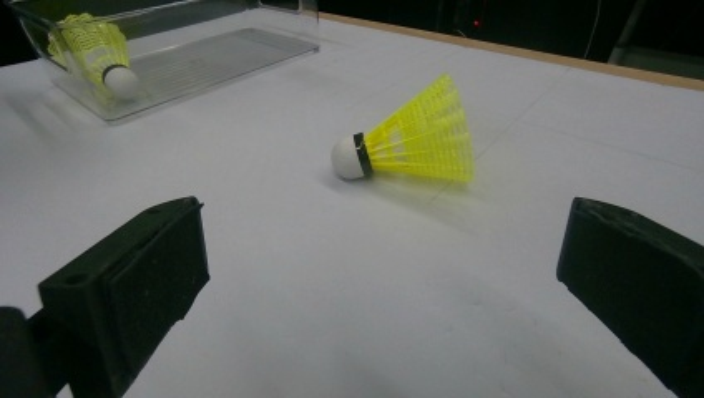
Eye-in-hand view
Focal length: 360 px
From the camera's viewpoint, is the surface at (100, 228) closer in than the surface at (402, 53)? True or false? True.
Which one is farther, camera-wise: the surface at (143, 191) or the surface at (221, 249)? surface at (143, 191)
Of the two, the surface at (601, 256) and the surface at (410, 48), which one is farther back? surface at (410, 48)
